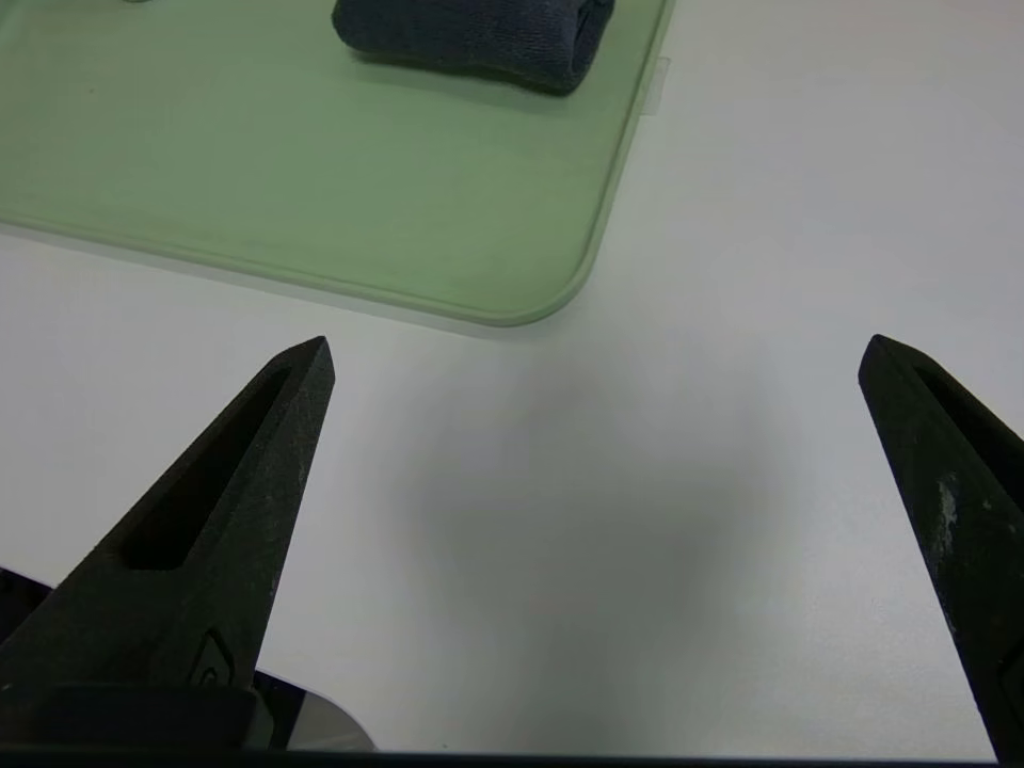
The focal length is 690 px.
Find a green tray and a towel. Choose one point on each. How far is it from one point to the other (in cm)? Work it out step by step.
Green tray: pixel (180, 129), depth ≈ 33.6 cm
Towel: pixel (526, 38), depth ≈ 27.1 cm
Difference across the image ≈ 17.0 cm
Depth difference = 33.6 - 27.1 = 6.5 cm
Total distance = √(difference across the image² + depth difference²) = √(17.0² + 6.5²) = 18.2 cm
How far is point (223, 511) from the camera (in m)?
0.08
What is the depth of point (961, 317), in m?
0.24
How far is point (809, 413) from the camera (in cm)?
23.7
